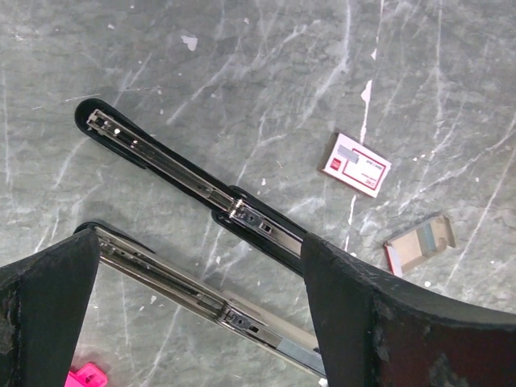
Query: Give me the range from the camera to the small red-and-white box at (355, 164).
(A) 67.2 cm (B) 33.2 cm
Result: B
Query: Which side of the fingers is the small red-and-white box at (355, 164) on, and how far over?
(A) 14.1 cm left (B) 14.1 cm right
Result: B
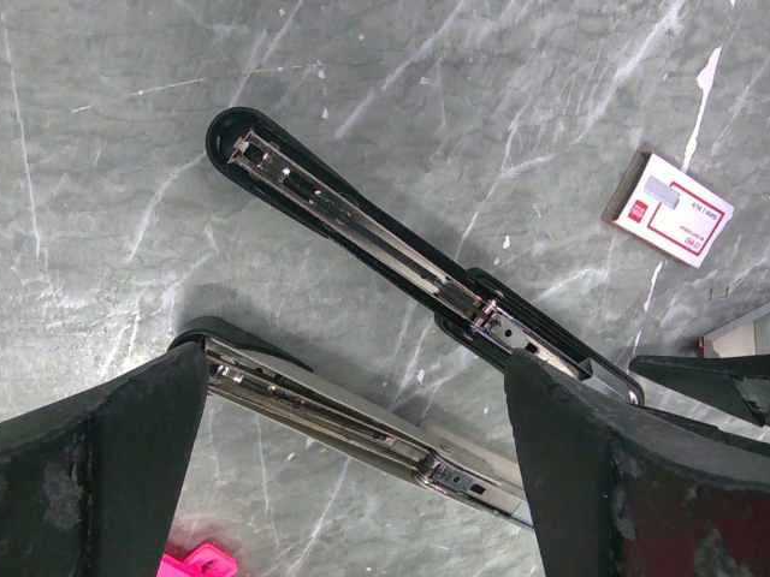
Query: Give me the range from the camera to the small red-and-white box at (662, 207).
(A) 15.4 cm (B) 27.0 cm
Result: B
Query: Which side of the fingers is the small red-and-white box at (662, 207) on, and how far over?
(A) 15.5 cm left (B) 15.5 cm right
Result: B
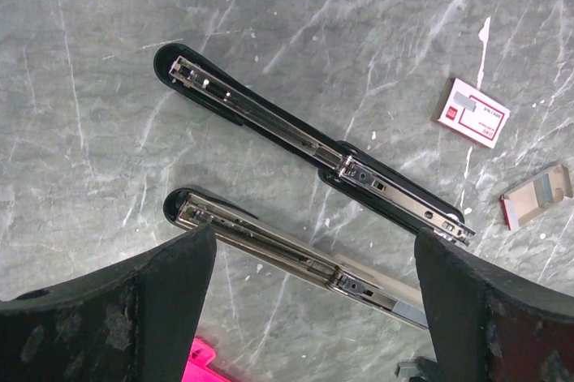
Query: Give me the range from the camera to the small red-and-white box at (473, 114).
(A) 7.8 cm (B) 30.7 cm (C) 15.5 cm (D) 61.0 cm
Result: B
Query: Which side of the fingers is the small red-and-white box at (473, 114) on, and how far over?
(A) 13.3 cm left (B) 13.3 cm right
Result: B
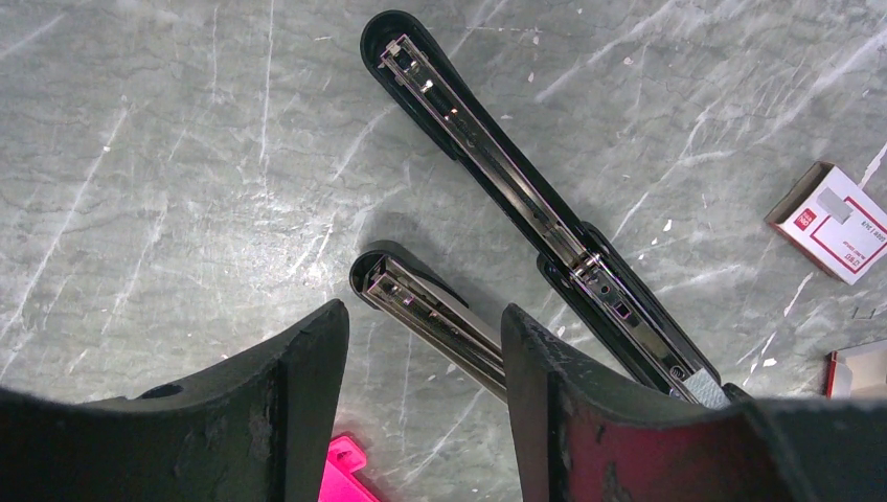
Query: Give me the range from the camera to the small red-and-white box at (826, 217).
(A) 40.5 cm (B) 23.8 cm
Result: B
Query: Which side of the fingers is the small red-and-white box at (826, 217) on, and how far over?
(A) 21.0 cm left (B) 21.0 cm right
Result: B
